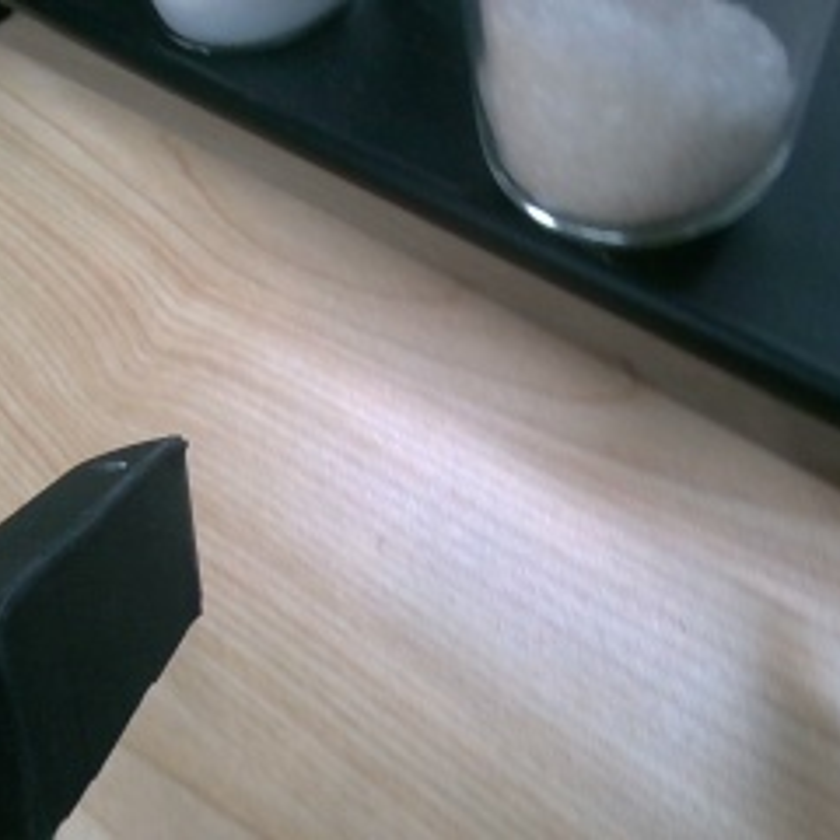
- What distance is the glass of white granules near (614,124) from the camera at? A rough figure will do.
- ~12cm
